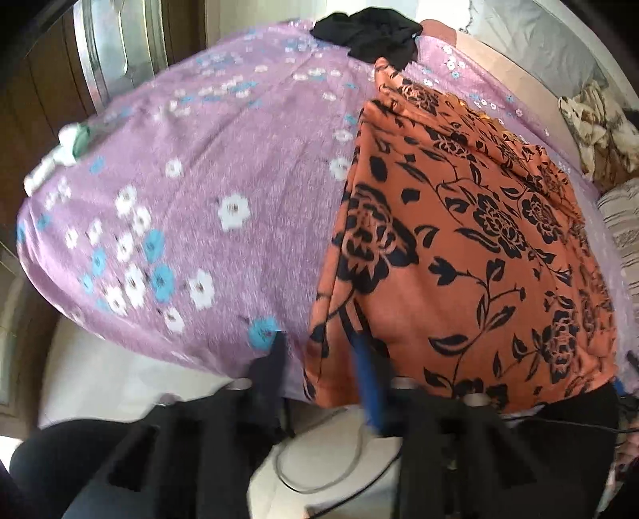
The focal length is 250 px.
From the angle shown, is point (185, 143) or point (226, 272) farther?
point (185, 143)

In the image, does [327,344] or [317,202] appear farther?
[317,202]

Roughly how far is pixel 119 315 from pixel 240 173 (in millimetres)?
133

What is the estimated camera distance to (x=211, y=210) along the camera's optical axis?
150mm

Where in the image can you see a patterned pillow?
(624, 223)

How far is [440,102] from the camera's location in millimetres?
265

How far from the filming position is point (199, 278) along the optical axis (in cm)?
13.3

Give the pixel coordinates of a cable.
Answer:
[310, 491]

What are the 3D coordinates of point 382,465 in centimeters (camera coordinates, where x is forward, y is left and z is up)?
(43.0, -14.6, -44.2)

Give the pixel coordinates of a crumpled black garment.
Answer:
[371,34]

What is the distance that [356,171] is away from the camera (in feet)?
0.539

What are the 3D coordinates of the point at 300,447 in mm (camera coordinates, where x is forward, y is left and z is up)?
(436, 40, -375)

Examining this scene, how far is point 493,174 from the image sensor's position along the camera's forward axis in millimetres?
212

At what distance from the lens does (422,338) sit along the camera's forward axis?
13.2cm

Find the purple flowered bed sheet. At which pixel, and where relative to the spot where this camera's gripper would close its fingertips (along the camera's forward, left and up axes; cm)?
(208, 159), offset (4.1, 9.1, 13.0)

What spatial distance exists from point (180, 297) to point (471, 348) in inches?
7.26

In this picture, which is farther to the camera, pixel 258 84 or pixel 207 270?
pixel 258 84

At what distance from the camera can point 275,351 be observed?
0.099 metres

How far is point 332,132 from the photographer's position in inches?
8.18

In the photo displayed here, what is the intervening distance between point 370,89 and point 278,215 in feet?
0.994

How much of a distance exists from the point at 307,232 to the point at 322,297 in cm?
4.4
